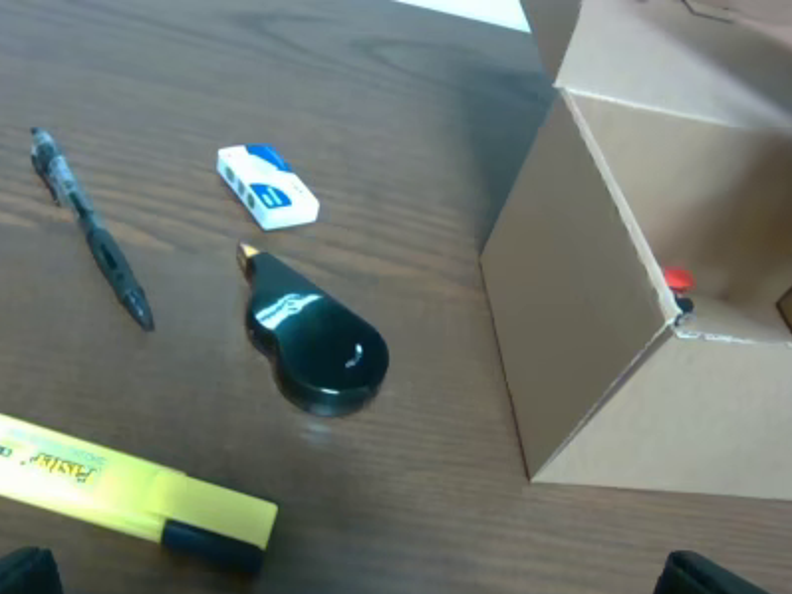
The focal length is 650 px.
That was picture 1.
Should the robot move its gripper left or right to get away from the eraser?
Right.
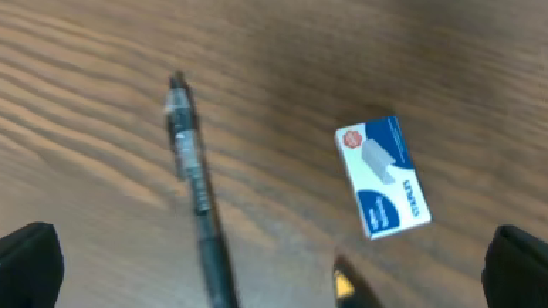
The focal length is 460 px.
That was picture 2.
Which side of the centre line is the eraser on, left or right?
Right.
